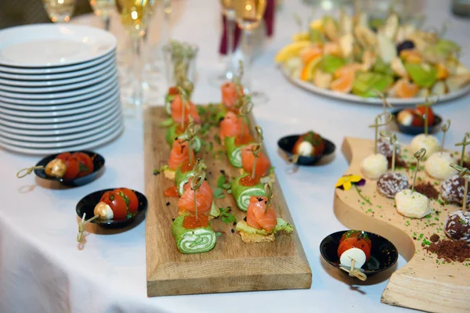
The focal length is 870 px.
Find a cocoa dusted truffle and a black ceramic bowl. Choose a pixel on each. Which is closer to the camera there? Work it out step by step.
Cocoa dusted truffle: pixel (392, 184), depth ≈ 103.6 cm
Black ceramic bowl: pixel (377, 253), depth ≈ 93.4 cm
Comparison: 93.4 < 103.6
Closer to the camera: black ceramic bowl
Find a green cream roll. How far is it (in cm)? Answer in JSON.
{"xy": [193, 238], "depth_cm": 91.4}
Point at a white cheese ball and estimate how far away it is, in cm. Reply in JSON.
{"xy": [412, 204], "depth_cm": 99.2}
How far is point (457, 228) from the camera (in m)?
0.948
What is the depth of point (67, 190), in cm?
109.0
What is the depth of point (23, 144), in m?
1.153
